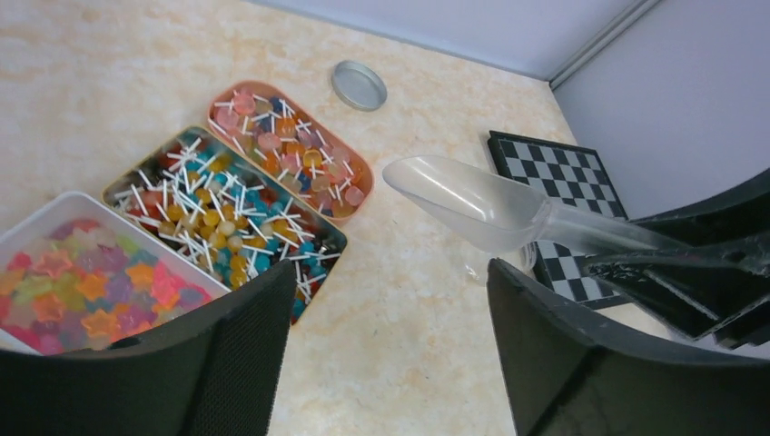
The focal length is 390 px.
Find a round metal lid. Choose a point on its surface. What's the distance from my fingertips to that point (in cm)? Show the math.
Where the fingertips would meet: at (391, 269), depth ≈ 14.9 cm
Round metal lid: at (357, 82), depth ≈ 58.0 cm
Ahead = object depth - fingertip depth = 58.0 - 14.9 = 43.1 cm
Right of the fingertips ≈ -5.0 cm
Down from the fingertips ≈ -22.0 cm
Distance = √(ahead² + right² + down²) = √(43.1² + (-5.0)² + (-22.0)²) = 48.6 cm
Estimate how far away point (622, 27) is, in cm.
80.3
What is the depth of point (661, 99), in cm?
75.1
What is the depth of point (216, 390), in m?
0.081
